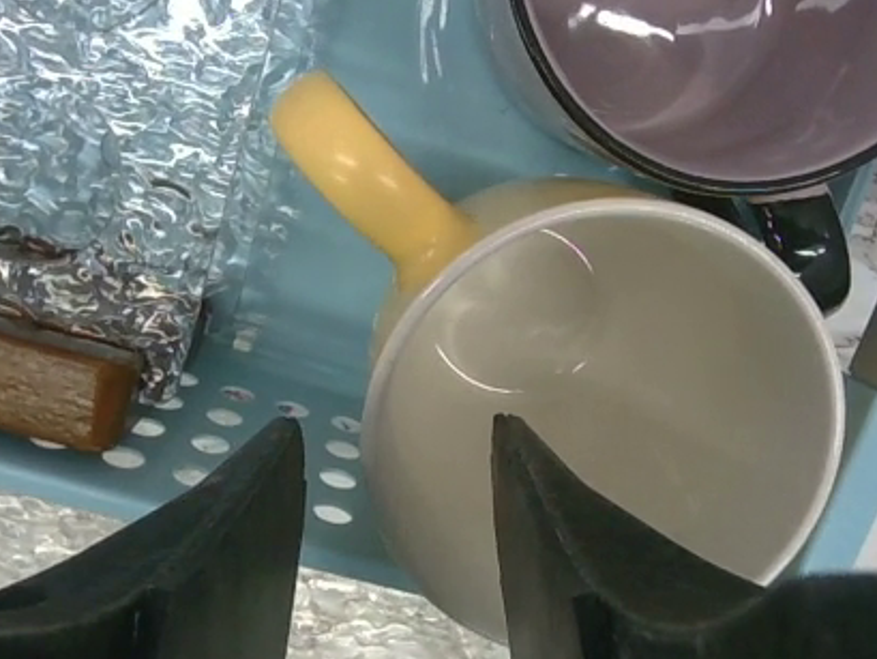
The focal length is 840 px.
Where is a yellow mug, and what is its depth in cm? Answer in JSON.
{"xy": [595, 387], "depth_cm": 18.8}
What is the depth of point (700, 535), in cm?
15.8
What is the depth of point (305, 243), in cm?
23.3
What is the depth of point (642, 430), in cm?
17.7
